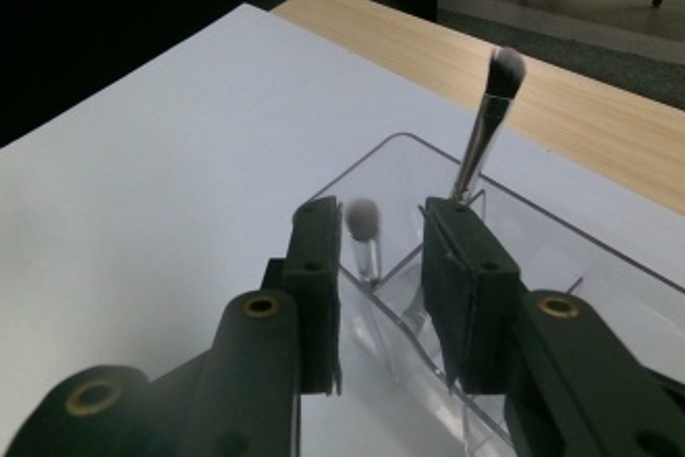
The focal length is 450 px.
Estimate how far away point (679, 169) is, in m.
0.28
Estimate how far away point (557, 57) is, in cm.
138.3
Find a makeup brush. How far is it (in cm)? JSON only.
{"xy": [505, 77], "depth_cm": 13.8}
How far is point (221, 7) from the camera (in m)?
0.83
